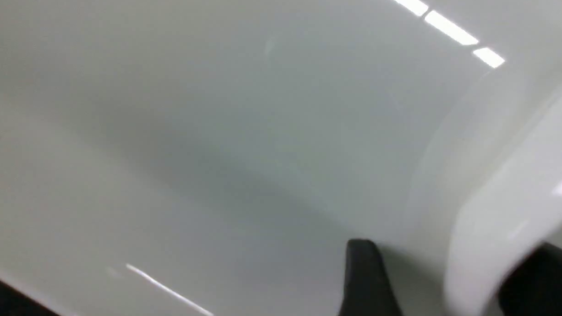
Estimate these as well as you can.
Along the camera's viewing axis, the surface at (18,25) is 5 inches out.
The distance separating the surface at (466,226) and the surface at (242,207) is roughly 3 inches.
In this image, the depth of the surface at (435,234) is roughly 5 inches.
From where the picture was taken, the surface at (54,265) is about 5 inches away.
